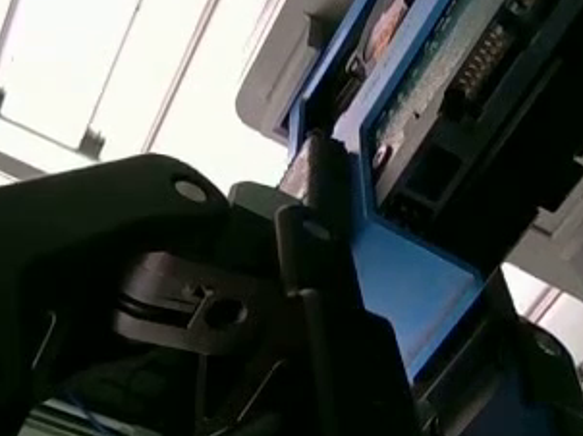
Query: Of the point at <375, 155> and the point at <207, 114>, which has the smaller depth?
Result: the point at <375, 155>
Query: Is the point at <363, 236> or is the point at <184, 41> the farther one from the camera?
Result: the point at <184, 41>
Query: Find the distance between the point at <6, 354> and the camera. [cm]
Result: approx. 7.2 centimeters
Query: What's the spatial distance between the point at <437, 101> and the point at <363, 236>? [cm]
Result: approx. 2.5 centimeters
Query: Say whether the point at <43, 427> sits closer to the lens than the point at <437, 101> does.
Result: no
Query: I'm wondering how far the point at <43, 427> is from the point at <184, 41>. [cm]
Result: approx. 117.0 centimeters
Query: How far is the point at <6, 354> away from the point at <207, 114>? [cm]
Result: approx. 23.0 centimeters
